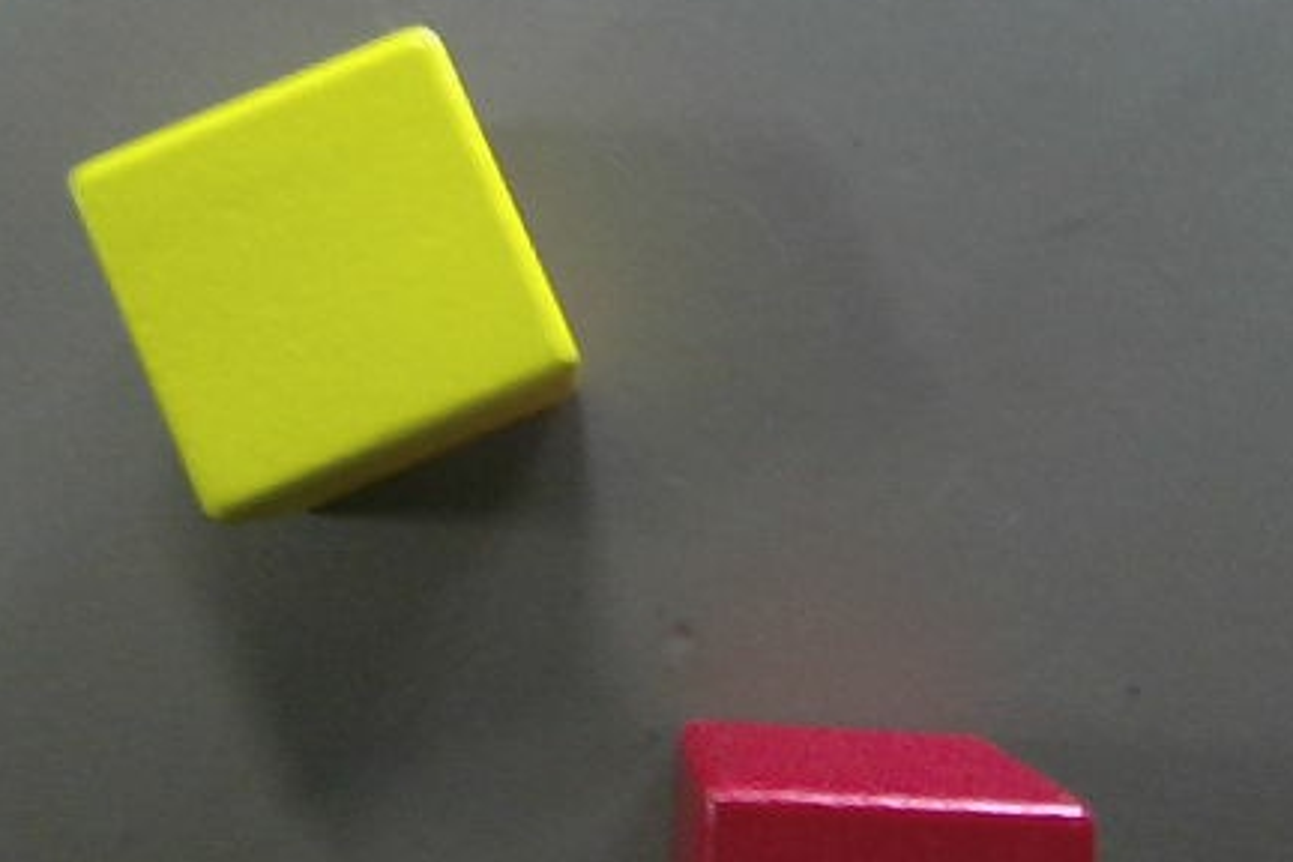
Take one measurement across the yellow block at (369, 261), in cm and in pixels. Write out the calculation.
Real span ≈ 4.9 cm
Endpoints: (142, 357), (509, 203)
Span in pixels = sqrt((509 - 142)^2 + (357 - 203)^2) = 398 px
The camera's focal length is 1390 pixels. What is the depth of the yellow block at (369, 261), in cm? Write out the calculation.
Distance from the camera = focal length * real span / span in pixels = 1390 * 4.9 / 398 = 17.1 cm
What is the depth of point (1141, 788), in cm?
21.8
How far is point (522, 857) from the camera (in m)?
0.21
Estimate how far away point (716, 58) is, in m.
0.23
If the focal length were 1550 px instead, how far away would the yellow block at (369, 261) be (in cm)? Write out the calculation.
Distance from the camera = focal length * real span / span in pixels = 1550 * 4.9 / 398 = 19.1 cm
